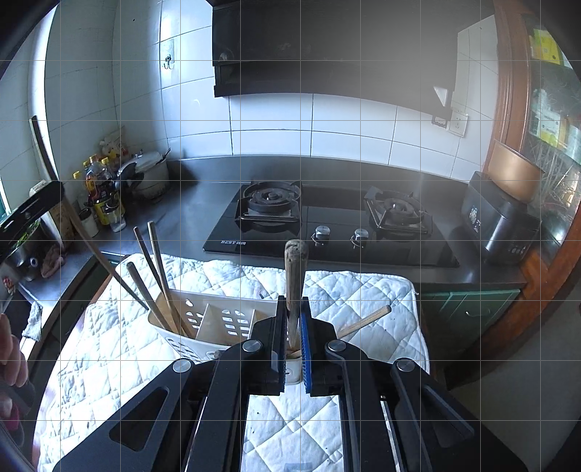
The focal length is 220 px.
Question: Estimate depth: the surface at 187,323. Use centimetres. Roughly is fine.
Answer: 29 cm

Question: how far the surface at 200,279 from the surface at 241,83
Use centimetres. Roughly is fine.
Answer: 68 cm

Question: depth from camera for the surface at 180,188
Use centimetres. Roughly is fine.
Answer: 90 cm

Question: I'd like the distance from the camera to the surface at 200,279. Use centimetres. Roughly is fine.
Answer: 46 cm

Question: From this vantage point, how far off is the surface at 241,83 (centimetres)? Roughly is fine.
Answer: 63 cm

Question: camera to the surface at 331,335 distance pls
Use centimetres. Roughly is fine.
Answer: 9 cm

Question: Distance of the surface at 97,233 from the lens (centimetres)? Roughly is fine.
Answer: 64 cm

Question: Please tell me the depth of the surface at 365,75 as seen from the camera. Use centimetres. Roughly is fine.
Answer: 57 cm

